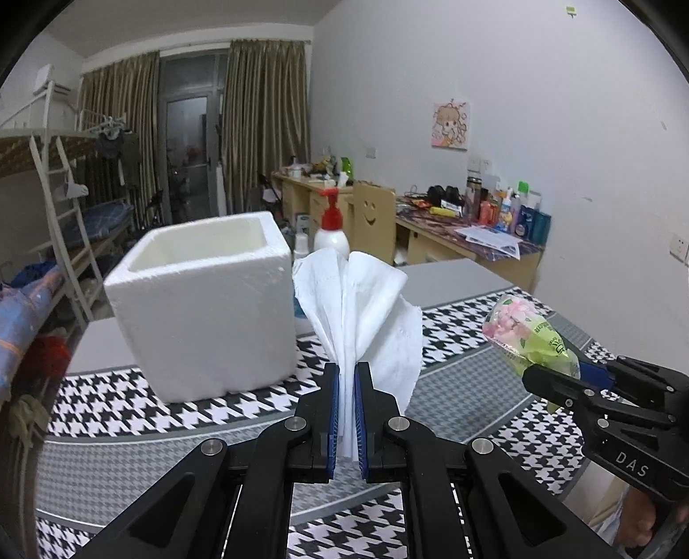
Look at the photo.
Prompt: Measure the straight-line distance from point <509, 195> to point <298, 439>. Report lengths in inches. No need to be exact. Reply in plain English.
Response: My estimate is 53 inches.

Prompt: Measure the straight-line distance from point <534, 447> to point <281, 147>. Report lengths in inches. No need to be exact. Reply in plain English.
Response: My estimate is 152 inches.

Prompt: Measure the straight-line distance from point <290, 429> to point <354, 475>. Report lengths in inches. No need to be exact. Reply in plain English.
Response: My estimate is 7 inches.

Prompt: What's the z-distance of point <290, 429> from the camera, in inches? No need to be exact. Reply in plain English.
Response: Looks like 3 inches.

Prompt: Work out whether point <509, 195> or point <281, 147> is the more distant one. Reply in plain English.
Response: Point <281, 147> is further away.

Prompt: What's the camera depth reading for point <298, 439>, in inches? No need to be exact. Reply in plain English.
Response: I'd estimate 3 inches.

